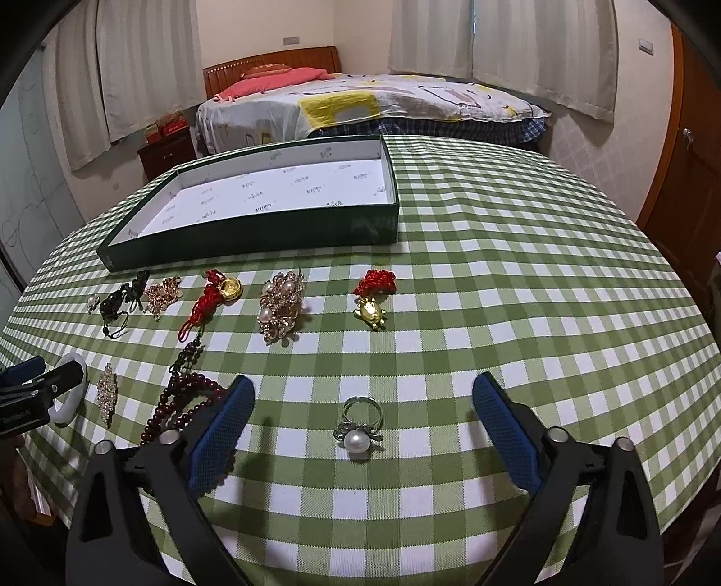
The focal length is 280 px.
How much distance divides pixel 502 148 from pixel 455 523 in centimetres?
61.3

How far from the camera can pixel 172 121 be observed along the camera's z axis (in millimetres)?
1410

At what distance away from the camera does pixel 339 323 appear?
0.161 m

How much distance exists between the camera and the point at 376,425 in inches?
4.70

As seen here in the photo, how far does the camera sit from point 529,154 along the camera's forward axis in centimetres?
45.6

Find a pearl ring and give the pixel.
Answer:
(359, 425)

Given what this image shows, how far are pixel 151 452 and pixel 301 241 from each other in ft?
0.583

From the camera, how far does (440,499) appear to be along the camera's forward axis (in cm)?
9.3

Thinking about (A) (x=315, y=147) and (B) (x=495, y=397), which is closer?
(B) (x=495, y=397)

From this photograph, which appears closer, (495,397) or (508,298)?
(495,397)

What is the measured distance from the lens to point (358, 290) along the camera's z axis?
0.551 ft

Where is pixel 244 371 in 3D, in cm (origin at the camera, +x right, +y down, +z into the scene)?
(-6.7, 3.9, 14.1)

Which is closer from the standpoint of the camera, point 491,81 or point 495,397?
point 495,397

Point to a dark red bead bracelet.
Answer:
[185, 404]

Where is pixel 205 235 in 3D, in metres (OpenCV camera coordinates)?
(-0.129, -0.054, 0.194)

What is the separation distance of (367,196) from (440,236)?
9.0 centimetres

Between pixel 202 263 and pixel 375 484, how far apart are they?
21.5cm

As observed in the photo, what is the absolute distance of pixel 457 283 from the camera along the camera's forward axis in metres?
0.179

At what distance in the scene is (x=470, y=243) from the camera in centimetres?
20.9
